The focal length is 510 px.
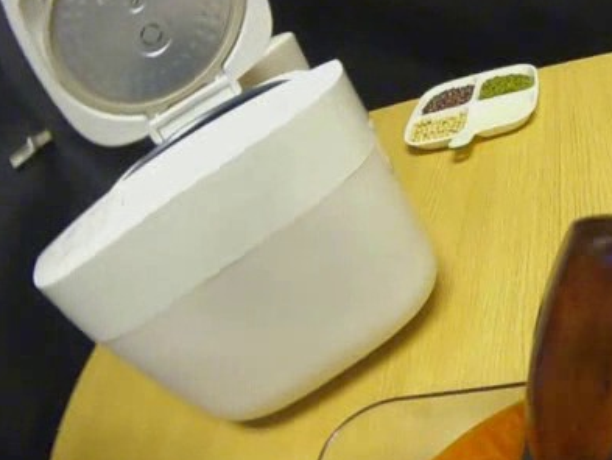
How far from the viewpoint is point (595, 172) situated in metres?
0.341

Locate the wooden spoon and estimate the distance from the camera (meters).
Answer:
(606,332), 0.071 meters

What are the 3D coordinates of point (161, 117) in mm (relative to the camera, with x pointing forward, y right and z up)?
(489, -160, 116)

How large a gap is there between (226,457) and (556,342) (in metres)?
0.315

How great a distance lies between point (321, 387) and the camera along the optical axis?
0.324 metres

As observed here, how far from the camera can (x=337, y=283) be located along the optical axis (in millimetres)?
274

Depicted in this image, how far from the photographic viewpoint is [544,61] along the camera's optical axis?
627 mm

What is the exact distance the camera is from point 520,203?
1.190 feet

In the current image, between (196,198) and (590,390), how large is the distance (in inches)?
7.68

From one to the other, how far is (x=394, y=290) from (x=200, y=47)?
0.328 metres

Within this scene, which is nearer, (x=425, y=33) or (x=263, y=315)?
(x=263, y=315)

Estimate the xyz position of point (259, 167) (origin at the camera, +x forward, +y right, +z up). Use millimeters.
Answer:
(236, -23, 31)

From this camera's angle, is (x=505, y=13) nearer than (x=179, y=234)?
No

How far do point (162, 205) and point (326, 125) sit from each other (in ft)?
0.302

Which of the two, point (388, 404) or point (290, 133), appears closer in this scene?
point (290, 133)

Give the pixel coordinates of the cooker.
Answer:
[242, 262]

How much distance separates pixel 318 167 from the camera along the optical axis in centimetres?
24.4

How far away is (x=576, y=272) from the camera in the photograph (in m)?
0.071

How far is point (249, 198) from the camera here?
241mm
